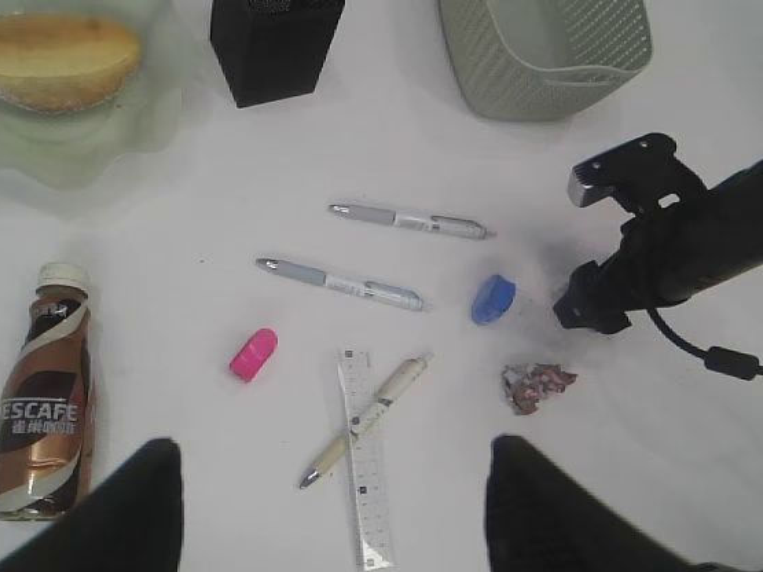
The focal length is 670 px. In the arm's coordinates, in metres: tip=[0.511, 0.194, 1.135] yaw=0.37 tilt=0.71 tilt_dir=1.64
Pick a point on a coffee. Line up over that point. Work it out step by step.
Coffee: at (41, 402)
Spot straight below the gripper: (190, 510)
Gap right in the image ≈ -0.096 m
Gap up in the image ≈ 0.061 m
Image right, in the arm's axes = (cos(yaw), sin(yaw)) = (cos(0.37), sin(0.37)) = (0.932, 0.362)
Image up, in the arm's axes = (-sin(yaw), cos(yaw)) = (-0.362, 0.932)
Move = gap right × image right + gap up × image up = -0.096 × (0.932, 0.362) + 0.061 × (-0.362, 0.932) = (-0.112, 0.022) m
Goal = tip + move = (0.511, 0.194) + (-0.112, 0.022) = (0.399, 0.216) m
Distance to move = √((-0.112)² + 0.022²) = 0.114 m
Lined up already (within 0.02 m)? 0.114 ≥ 0.02, so no
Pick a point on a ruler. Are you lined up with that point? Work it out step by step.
Ruler: at (366, 466)
Spot straight below the gripper: (190, 510)
Gap right in the image ≈ 0.124 m
Gap up in the image ≈ 0.032 m
Image right, in the arm's axes = (cos(yaw), sin(yaw)) = (cos(0.37), sin(0.37)) = (0.932, 0.362)
Image up, in the arm's axes = (-sin(yaw), cos(yaw)) = (-0.362, 0.932)
Move = gap right × image right + gap up × image up = 0.124 × (0.932, 0.362) + 0.032 × (-0.362, 0.932) = (0.104, 0.075) m
Goal = tip + move = (0.511, 0.194) + (0.104, 0.075) = (0.615, 0.269) m
Distance to move = √(0.104² + 0.075²) = 0.128 m
Lined up (within 0.02 m)? 0.128 ≥ 0.02, so no
